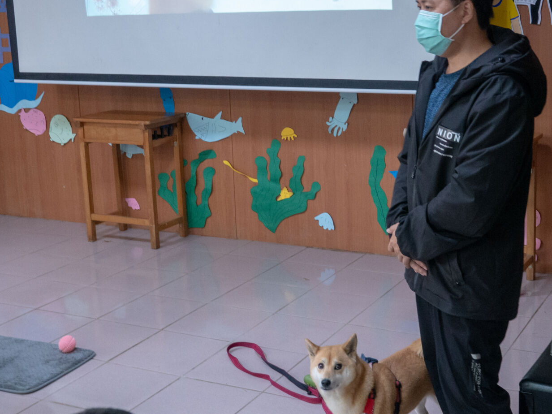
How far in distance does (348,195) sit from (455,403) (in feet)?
8.09

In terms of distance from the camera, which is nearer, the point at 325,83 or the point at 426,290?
the point at 426,290

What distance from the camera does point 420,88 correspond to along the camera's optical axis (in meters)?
2.06

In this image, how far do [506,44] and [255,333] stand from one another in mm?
1981

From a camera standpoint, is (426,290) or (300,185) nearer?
(426,290)

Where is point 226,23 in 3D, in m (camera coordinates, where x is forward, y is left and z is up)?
(4.24, 0.28, 1.03)

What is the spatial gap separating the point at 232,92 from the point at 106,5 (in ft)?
3.09

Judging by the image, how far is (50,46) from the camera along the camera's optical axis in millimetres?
4950

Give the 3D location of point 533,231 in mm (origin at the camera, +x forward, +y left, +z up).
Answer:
(3744, -1296, -127)

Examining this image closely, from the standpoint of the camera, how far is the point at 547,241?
3871 millimetres

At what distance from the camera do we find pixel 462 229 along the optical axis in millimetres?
1819

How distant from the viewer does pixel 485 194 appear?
178cm

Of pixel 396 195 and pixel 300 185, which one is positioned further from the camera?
pixel 300 185

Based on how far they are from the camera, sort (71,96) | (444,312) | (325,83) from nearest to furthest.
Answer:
(444,312), (325,83), (71,96)

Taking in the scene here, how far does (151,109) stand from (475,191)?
342cm

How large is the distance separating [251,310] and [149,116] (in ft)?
5.23

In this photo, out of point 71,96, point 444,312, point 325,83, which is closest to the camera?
point 444,312

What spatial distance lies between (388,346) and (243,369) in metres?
0.62

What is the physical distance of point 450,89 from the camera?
6.36 ft

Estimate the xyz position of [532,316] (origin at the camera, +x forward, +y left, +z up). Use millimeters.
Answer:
(3405, -1166, -497)

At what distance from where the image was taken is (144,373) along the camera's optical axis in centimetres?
314

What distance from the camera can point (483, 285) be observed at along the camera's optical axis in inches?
73.3

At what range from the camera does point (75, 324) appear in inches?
145
